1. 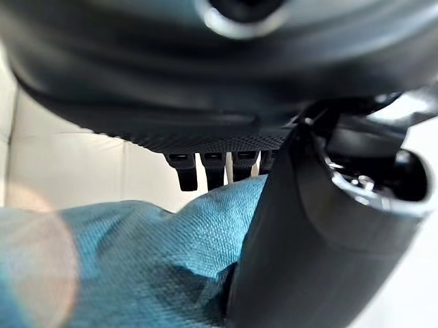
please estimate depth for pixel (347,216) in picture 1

~2.2 inches

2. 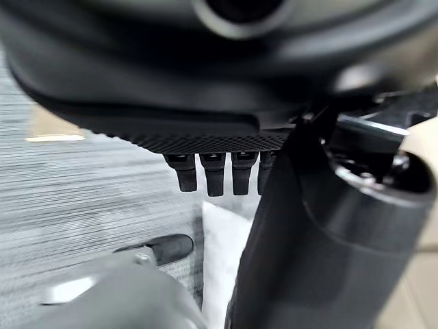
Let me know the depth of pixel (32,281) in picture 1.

~3.9 inches

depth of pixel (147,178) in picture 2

~23.4 inches

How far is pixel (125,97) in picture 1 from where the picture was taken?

~2.3 inches

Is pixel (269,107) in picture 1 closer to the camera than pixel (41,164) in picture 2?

yes

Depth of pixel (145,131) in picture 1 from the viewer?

~2.8 inches

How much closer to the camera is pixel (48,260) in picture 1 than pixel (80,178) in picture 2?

17.5 inches

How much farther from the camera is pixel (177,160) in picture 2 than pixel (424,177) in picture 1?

2.6 inches

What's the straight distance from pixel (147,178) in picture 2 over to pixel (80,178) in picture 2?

~6.6 inches

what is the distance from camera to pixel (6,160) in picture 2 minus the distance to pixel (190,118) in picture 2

~17.7 inches

